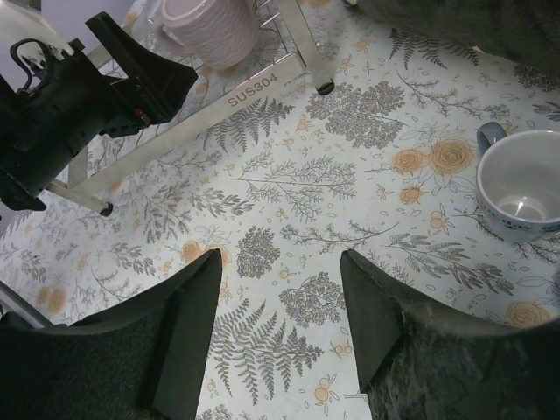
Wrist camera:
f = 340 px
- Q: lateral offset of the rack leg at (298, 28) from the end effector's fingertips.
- right: 1.6 cm
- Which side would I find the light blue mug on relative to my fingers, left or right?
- right
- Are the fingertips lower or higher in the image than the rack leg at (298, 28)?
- lower
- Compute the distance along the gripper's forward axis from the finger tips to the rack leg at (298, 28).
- 29.5 cm
